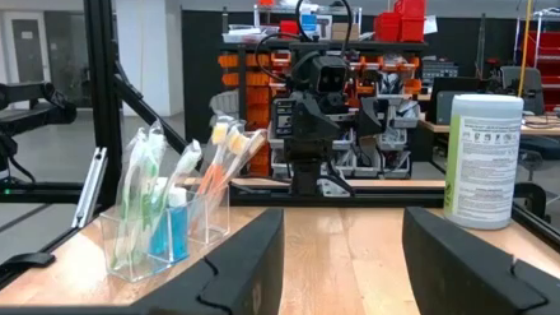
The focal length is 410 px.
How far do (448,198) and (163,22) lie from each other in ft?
16.824

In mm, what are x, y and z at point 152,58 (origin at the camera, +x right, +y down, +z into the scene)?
(-1596, -1248, 5221)

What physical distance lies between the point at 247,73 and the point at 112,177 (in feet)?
6.544

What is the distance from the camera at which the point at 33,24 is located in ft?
17.134

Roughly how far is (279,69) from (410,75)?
29.78 inches

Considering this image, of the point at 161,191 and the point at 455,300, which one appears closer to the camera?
the point at 455,300

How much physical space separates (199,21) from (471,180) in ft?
12.321

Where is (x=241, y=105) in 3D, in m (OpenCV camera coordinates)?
(-0.253, -0.348, 2.749)

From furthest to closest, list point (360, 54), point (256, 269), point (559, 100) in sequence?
point (559, 100), point (360, 54), point (256, 269)

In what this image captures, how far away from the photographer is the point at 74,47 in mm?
5263

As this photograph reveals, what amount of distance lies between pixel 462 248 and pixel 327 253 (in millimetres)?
517

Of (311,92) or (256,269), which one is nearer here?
(256,269)

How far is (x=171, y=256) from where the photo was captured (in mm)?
547

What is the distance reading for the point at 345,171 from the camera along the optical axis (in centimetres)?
235.2

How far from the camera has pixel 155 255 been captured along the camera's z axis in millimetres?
553

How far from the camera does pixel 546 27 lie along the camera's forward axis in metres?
4.827

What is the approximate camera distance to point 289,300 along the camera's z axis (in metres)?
0.462

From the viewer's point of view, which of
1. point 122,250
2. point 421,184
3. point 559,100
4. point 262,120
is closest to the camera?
point 122,250

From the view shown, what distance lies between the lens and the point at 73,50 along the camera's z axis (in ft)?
17.282

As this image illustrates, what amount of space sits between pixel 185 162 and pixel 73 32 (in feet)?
18.287

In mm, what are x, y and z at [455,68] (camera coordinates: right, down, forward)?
(2015, -1024, 4578)

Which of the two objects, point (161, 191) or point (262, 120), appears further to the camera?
point (262, 120)

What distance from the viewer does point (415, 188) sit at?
2.661 ft
